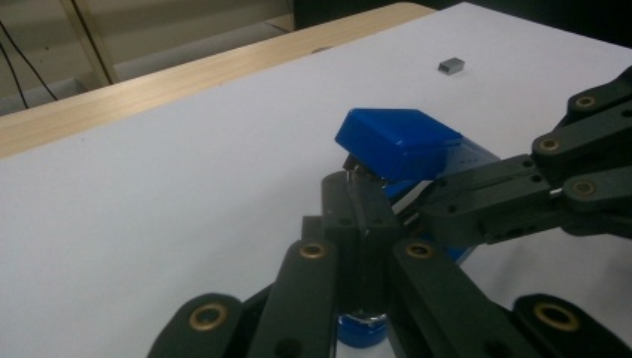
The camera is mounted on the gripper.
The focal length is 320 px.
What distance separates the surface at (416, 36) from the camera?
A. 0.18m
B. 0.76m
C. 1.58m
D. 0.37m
D.
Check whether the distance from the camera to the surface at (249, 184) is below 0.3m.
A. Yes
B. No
A.
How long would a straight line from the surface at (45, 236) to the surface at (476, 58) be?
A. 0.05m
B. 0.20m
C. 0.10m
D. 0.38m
D.
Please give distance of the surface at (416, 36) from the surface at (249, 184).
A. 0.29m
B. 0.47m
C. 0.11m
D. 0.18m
A.
